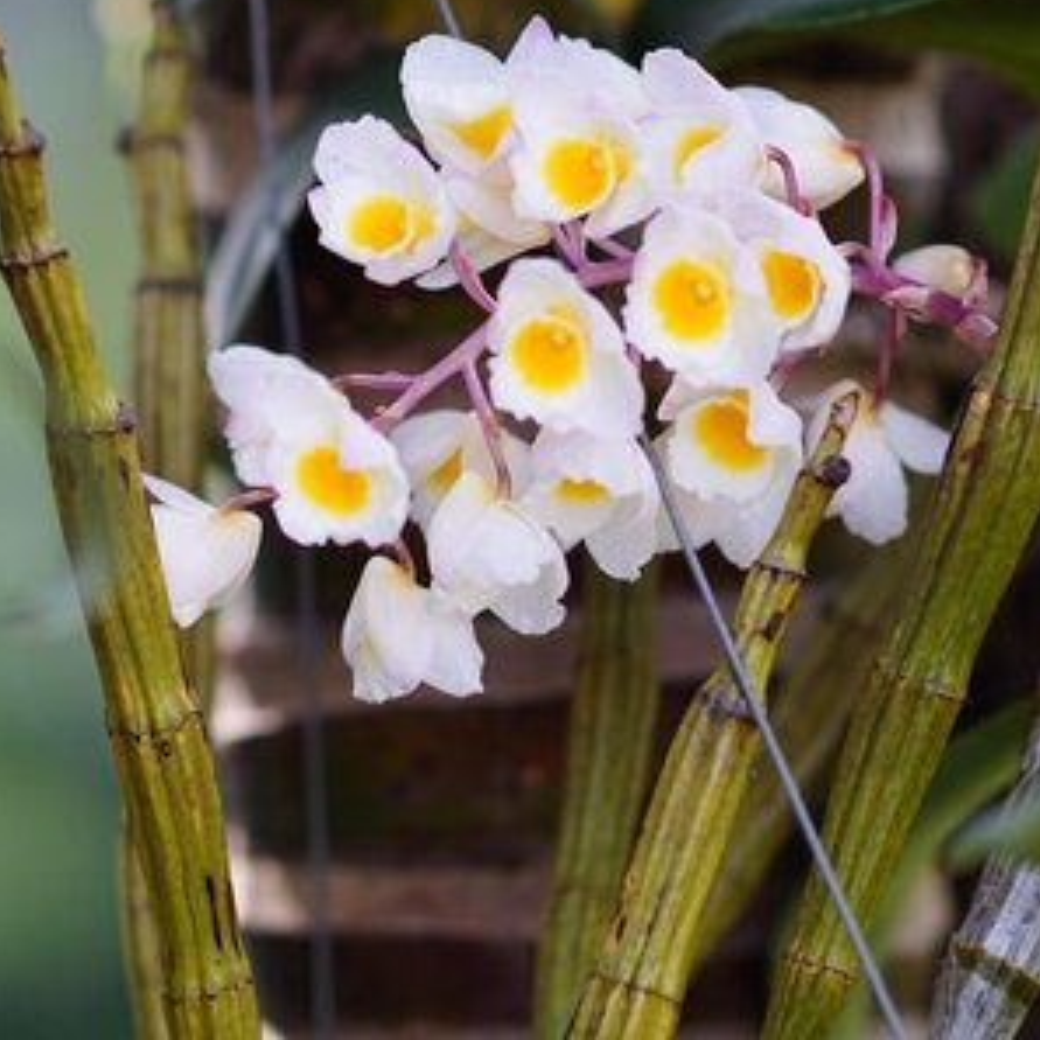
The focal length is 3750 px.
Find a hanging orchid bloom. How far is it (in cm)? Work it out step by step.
Pixel: (733, 463)
Edges: (726, 393), (737, 565)
Size in pixels = sqrt((737 - 726)^2 + (565 - 393)^2) = 172 px
Actual size ≈ 3.6 cm
Distance = focal length * actual size / size in pixels = 3750 * 3.6 / 172 = 78.5 cm
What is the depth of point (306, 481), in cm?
78.3
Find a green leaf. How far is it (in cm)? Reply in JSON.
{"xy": [898, 5], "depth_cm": 96.6}
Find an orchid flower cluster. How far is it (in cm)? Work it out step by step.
Pixel: (565, 344)
Edges: (173, 590), (873, 162)
Size in pixels = sqrt((873 - 173)^2 + (590 - 162)^2) = 820 px
Actual size ≈ 17.3 cm
Distance = focal length * actual size / size in pixels = 3750 * 17.3 / 820 = 79.1 cm
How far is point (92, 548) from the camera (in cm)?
74.2
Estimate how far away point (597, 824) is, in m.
0.905
